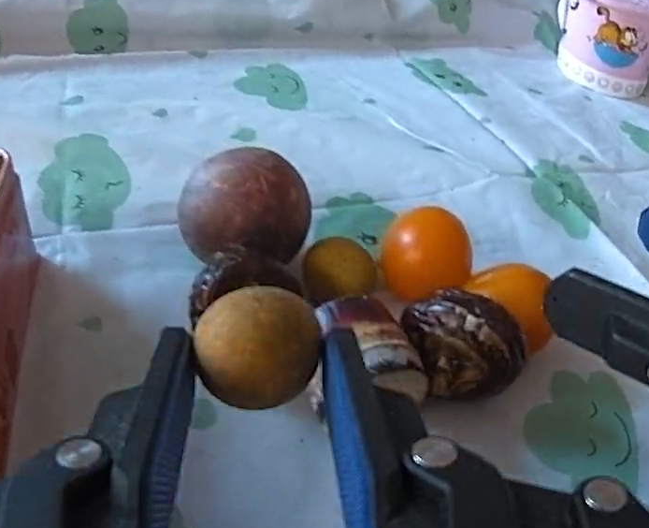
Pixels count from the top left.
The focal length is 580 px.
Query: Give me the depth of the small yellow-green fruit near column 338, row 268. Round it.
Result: 20 cm
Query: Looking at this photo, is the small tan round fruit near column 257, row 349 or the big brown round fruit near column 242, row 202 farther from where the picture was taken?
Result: The big brown round fruit
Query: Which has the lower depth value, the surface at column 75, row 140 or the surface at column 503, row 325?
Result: The surface at column 503, row 325
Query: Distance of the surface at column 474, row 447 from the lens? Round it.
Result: 17 cm
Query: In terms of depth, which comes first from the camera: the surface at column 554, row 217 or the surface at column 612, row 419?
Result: The surface at column 612, row 419
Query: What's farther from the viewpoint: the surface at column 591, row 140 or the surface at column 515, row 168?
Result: The surface at column 591, row 140
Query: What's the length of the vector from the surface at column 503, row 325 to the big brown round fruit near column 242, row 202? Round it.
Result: 9 cm
